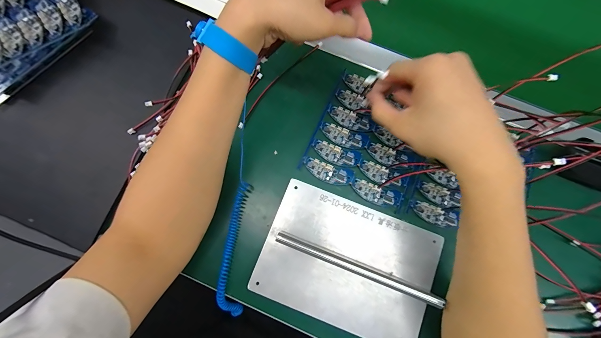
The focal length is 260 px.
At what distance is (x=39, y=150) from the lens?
1.129 ft

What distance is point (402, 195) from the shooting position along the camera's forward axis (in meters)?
0.33

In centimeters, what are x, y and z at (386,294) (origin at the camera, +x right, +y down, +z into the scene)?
(10.0, 14.6, 30.1)

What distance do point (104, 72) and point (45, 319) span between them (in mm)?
325

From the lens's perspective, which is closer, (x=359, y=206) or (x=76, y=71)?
(x=359, y=206)

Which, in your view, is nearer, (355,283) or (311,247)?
(311,247)

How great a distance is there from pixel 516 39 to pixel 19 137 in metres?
1.34

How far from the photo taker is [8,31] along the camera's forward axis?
0.34 meters

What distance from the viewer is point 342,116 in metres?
0.35

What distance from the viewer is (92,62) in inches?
14.60

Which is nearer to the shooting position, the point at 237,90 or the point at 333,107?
the point at 237,90

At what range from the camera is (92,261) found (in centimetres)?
22.6

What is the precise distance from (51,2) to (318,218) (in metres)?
0.46

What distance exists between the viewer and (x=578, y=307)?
29.9 centimetres

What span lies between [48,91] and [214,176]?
0.31m

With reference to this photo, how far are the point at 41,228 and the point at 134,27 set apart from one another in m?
0.31

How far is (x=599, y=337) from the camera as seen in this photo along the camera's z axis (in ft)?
0.96

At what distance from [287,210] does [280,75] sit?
190 millimetres

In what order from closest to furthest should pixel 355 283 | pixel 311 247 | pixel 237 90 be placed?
pixel 237 90
pixel 311 247
pixel 355 283

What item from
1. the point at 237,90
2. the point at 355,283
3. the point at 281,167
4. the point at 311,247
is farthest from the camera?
the point at 281,167

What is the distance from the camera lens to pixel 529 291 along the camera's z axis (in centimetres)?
20.6

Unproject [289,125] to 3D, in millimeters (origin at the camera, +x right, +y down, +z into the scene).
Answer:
(-15, -59, 349)

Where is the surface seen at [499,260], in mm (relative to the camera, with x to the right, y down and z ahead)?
(154, 71, 200)
